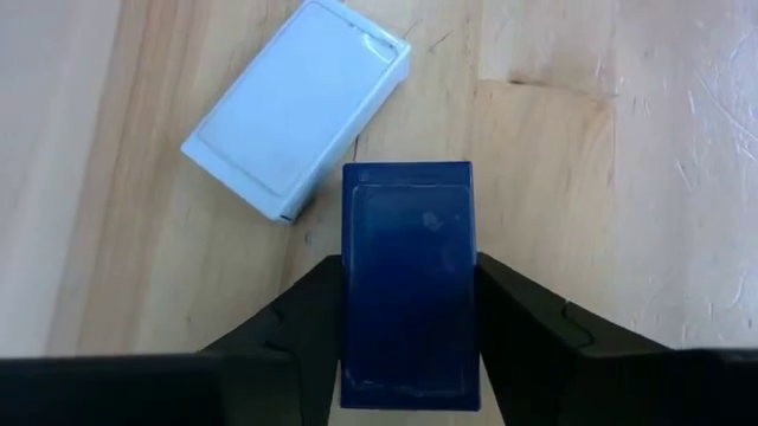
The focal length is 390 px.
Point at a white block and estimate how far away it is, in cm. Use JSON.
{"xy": [297, 108], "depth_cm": 10.6}
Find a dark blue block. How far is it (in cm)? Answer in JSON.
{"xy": [409, 284], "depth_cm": 9.4}
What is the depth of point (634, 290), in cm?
11.2
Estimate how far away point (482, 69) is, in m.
0.123
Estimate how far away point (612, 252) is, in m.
0.113
